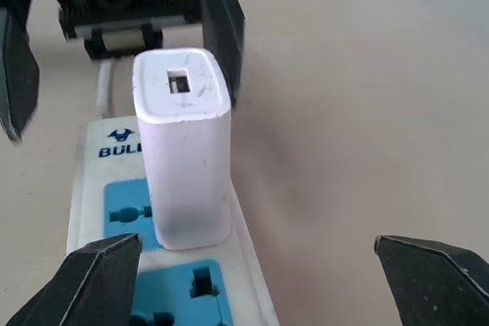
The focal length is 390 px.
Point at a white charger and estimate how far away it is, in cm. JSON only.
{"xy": [181, 97], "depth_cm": 9.8}
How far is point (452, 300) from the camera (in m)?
0.072
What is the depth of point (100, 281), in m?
0.073
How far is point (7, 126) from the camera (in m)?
0.125
